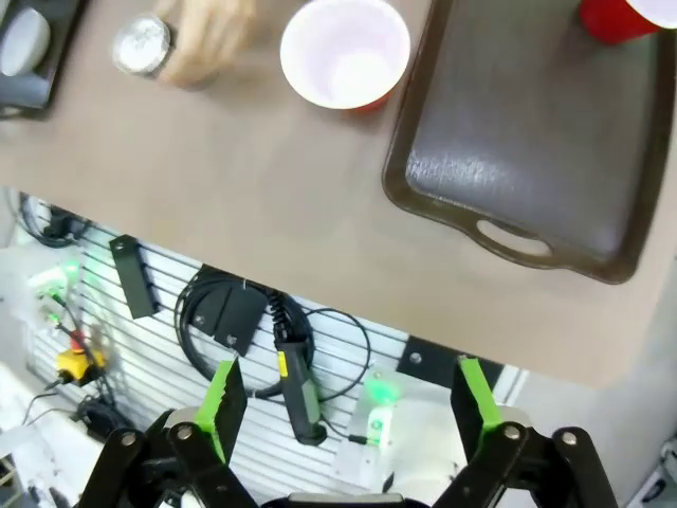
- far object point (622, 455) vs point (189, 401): point (622, 455)
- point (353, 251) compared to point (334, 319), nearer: point (353, 251)
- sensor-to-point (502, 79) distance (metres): 0.332
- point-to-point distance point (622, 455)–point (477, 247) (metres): 1.775
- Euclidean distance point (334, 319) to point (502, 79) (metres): 0.396
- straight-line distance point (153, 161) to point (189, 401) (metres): 0.456
